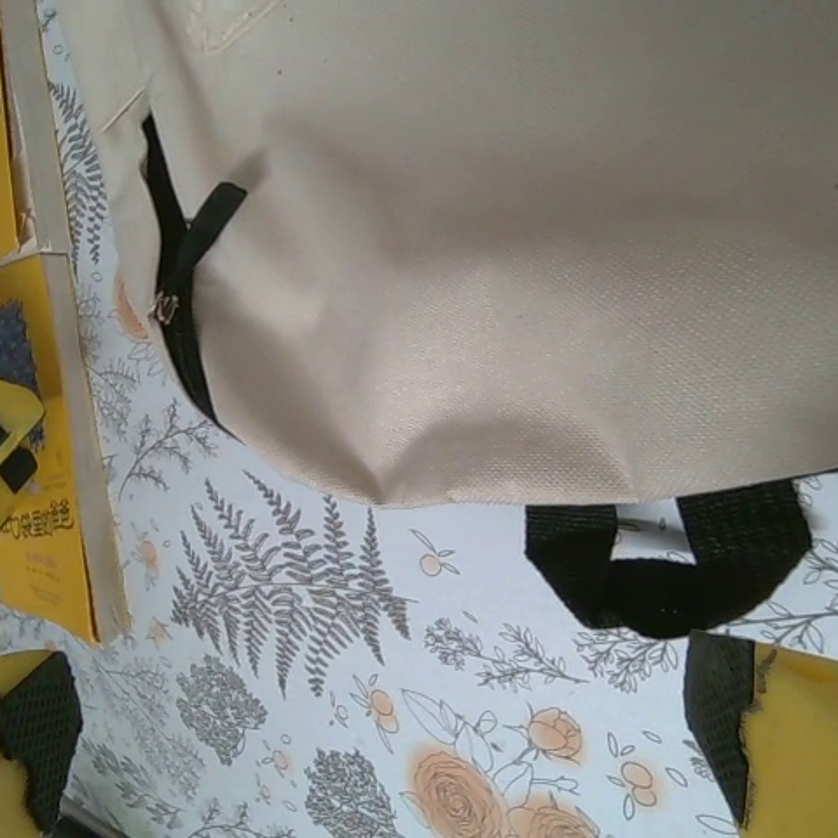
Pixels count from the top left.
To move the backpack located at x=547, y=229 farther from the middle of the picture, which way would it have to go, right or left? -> right
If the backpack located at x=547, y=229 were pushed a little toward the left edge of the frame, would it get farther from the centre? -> no
